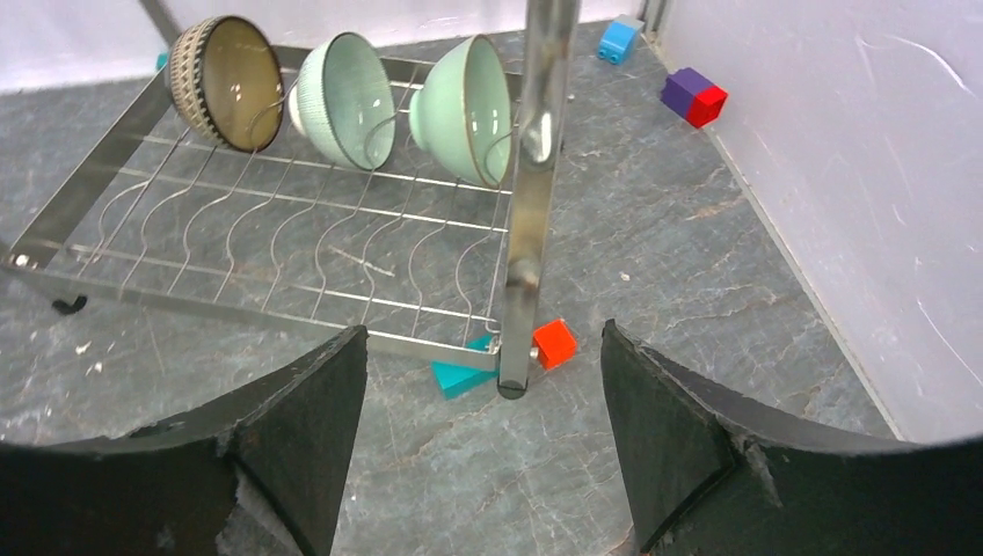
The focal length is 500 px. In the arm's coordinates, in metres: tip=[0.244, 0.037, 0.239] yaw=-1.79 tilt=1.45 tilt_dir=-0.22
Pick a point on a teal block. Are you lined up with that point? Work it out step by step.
Teal block: at (459, 379)
Spot straight below the gripper: (490, 482)
Error right in the picture: about -0.022 m
Error up in the picture: about 0.066 m
Picture right, in the arm's axes = (cos(yaw), sin(yaw)) = (cos(-1.79), sin(-1.79)) = (-0.217, -0.976)
Picture up, in the arm's axes = (-sin(yaw), cos(yaw)) = (0.976, -0.217)
Move = error right * picture right + error up * picture up = -0.022 * (-0.217, -0.976) + 0.066 * (0.976, -0.217) = (0.069, 0.007) m
New position = tip + move = (0.244, 0.037) + (0.069, 0.007) = (0.313, 0.044) m
Distance to move = sqrt(0.069^2 + 0.007^2) = 0.069 m
Lined up (within 0.02 m)? 0.069 >= 0.02, so no
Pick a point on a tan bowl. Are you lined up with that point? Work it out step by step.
Tan bowl: at (223, 64)
Spot straight below the gripper: (490, 482)
Error right in the picture: about -0.221 m
Error up in the picture: about 0.308 m
Picture right, in the arm's axes = (cos(yaw), sin(yaw)) = (cos(-1.79), sin(-1.79)) = (-0.217, -0.976)
Picture up, in the arm's axes = (-sin(yaw), cos(yaw)) = (0.976, -0.217)
Move = error right * picture right + error up * picture up = -0.221 * (-0.217, -0.976) + 0.308 * (0.976, -0.217) = (0.349, 0.149) m
New position = tip + move = (0.244, 0.037) + (0.349, 0.149) = (0.593, 0.186) m
Distance to move = sqrt(0.349^2 + 0.149^2) = 0.379 m
Lined up (within 0.02 m)? 0.379 >= 0.02, so no
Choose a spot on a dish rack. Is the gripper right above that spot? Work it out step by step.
Dish rack: at (275, 240)
Spot straight below the gripper: (490, 482)
Error right in the picture: about -0.196 m
Error up in the picture: about 0.208 m
Picture right, in the arm's axes = (cos(yaw), sin(yaw)) = (cos(-1.79), sin(-1.79)) = (-0.217, -0.976)
Picture up, in the arm's axes = (-sin(yaw), cos(yaw)) = (0.976, -0.217)
Move = error right * picture right + error up * picture up = -0.196 * (-0.217, -0.976) + 0.208 * (0.976, -0.217) = (0.246, 0.146) m
New position = tip + move = (0.244, 0.037) + (0.246, 0.146) = (0.490, 0.183) m
Distance to move = sqrt(0.246^2 + 0.146^2) = 0.286 m
Lined up (within 0.02 m)? 0.286 >= 0.02, so no
